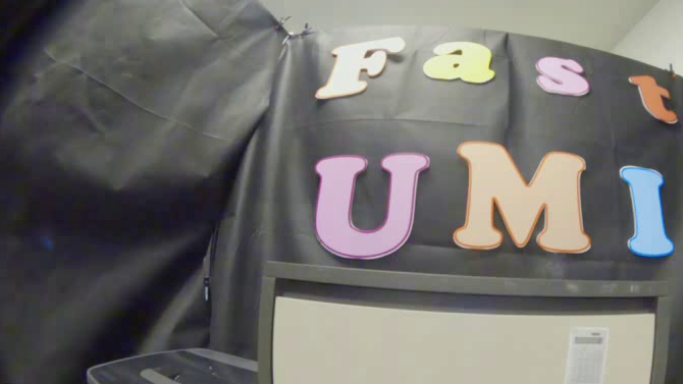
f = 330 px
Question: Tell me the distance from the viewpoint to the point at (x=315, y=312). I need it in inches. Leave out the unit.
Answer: 9.4

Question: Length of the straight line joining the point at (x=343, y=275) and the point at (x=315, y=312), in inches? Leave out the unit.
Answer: 1.5

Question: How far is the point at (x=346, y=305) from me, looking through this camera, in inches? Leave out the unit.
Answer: 9.3

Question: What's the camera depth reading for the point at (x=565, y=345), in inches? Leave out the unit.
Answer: 6.9

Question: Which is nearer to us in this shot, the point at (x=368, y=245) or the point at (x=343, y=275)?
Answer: point at (x=343, y=275)

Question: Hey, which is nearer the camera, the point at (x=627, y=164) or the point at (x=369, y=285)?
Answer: point at (x=369, y=285)

